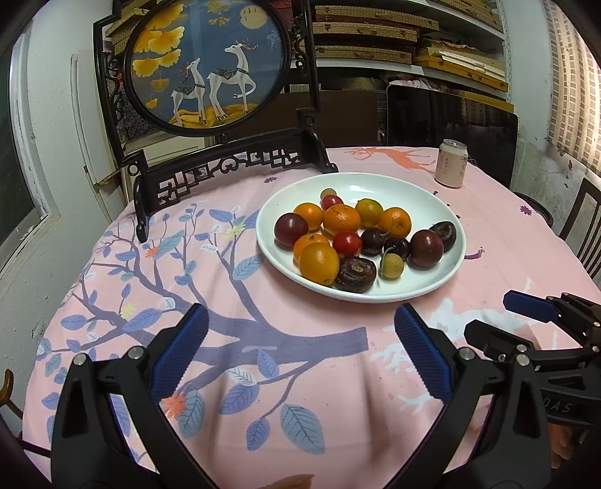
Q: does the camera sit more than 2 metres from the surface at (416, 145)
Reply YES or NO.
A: NO
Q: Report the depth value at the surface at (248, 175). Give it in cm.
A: Approx. 46.7 centimetres
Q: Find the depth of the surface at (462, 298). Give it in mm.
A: Approx. 194 millimetres
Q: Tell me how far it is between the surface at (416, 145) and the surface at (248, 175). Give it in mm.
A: Approx. 942 millimetres
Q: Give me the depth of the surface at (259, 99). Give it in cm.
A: Approx. 36.9 centimetres
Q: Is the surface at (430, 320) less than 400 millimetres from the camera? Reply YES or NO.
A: YES
